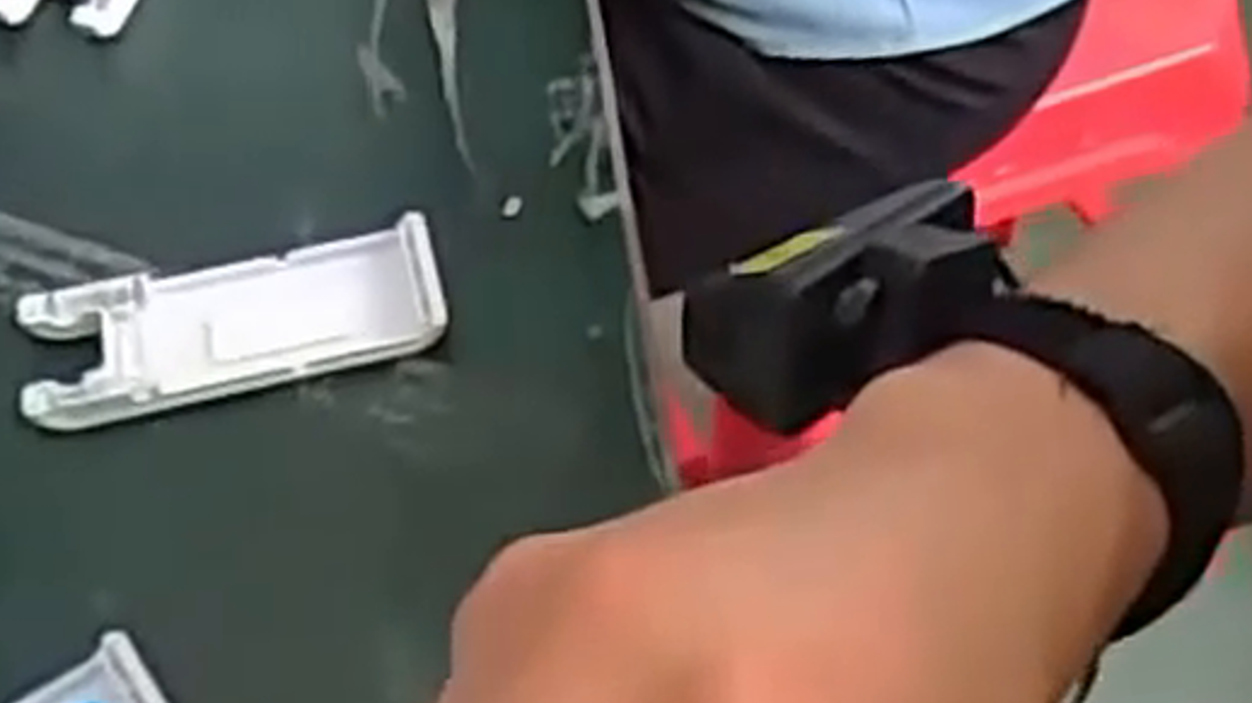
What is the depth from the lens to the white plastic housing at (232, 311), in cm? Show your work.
Edges: (19, 397), (447, 305)
True span parallel to the image plane ≈ 11.3 cm
Span in pixels = √((447 - 19)² + (397 - 305)²) = 438 px
Focal length ≈ 1840 px
Distance from the camera = focal length × true span / span in pixels = 1840 × 11.3 / 438 = 47.5 cm
